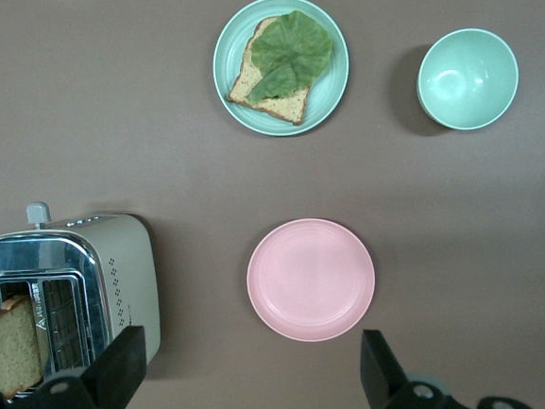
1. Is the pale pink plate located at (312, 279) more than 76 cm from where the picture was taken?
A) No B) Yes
A)
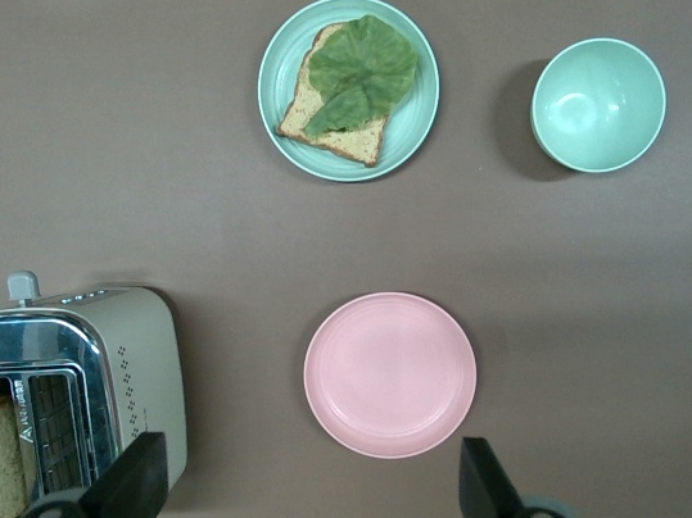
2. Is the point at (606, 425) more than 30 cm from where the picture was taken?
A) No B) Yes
B)
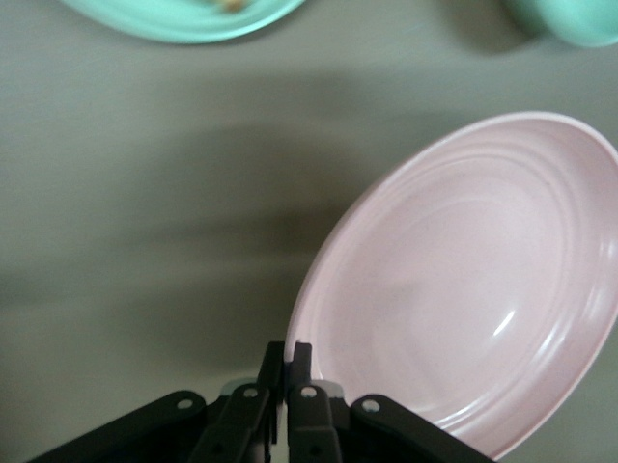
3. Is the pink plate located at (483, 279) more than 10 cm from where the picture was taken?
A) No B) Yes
B)
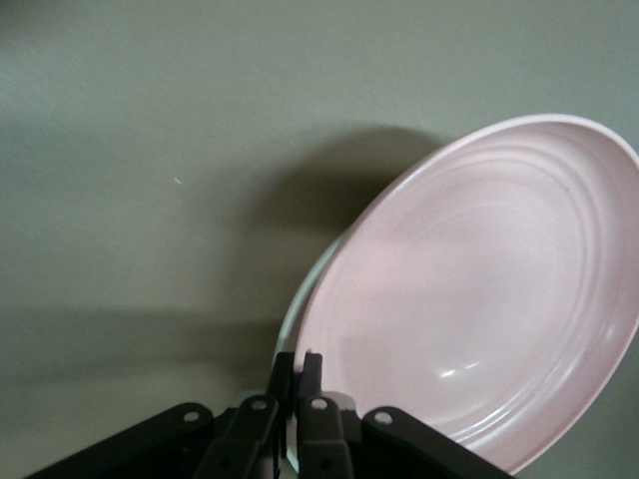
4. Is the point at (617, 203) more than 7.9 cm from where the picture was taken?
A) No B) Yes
B)
